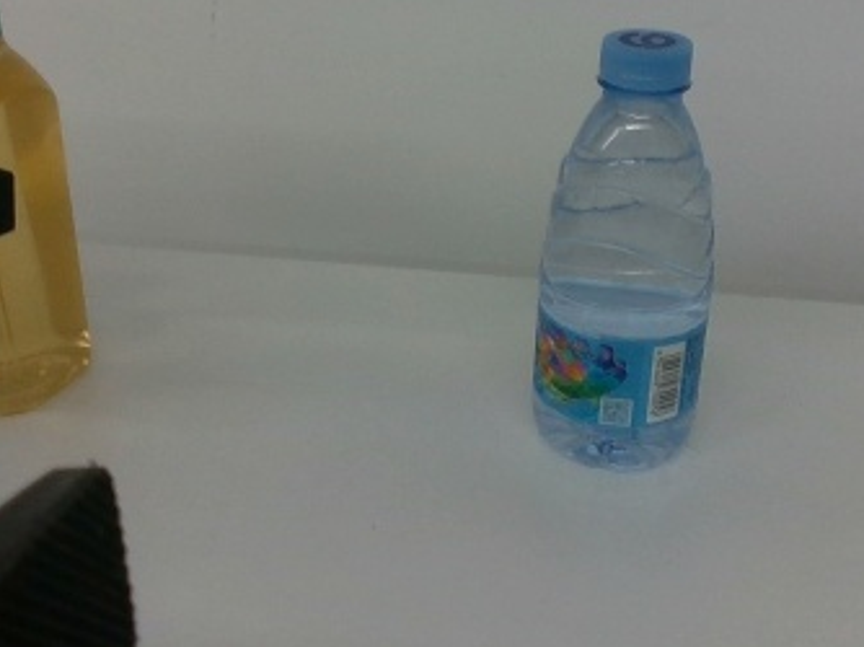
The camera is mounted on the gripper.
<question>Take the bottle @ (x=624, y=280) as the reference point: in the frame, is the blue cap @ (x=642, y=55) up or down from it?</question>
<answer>Up.</answer>
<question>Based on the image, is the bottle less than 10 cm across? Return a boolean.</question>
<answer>True</answer>
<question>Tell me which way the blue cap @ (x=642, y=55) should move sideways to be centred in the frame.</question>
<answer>Left.</answer>
